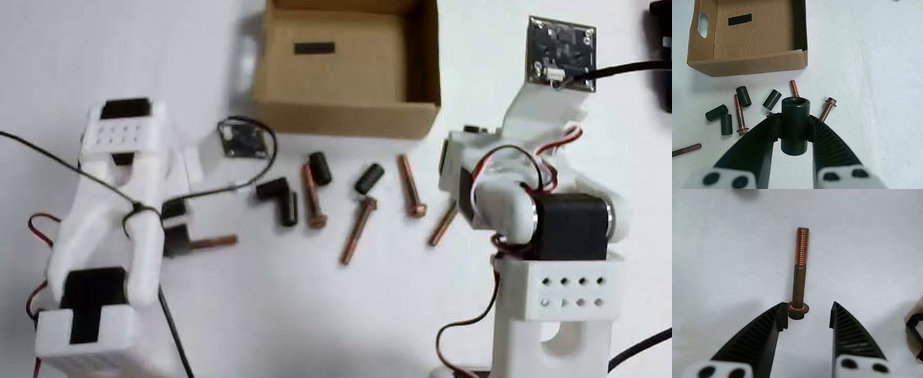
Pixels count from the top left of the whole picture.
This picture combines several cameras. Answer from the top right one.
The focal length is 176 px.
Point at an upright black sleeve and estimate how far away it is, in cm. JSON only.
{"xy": [795, 117], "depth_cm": 12.8}
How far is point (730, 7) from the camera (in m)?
0.358
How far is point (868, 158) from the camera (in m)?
0.270
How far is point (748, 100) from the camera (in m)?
0.302
